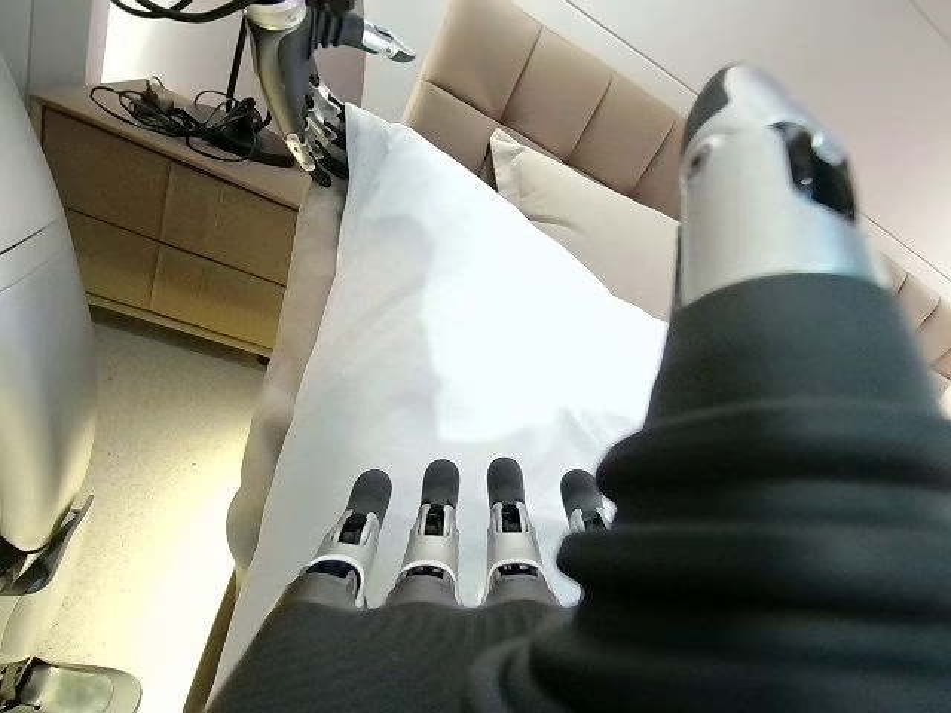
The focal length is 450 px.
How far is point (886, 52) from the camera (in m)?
1.10
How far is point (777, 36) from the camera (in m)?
1.05
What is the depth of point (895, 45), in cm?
109.6
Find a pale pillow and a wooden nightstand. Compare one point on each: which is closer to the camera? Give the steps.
Pale pillow: at (626, 241), depth ≈ 90.5 cm
Wooden nightstand: at (183, 233), depth ≈ 72.9 cm
Depths: 72.9 < 90.5
Closer: wooden nightstand
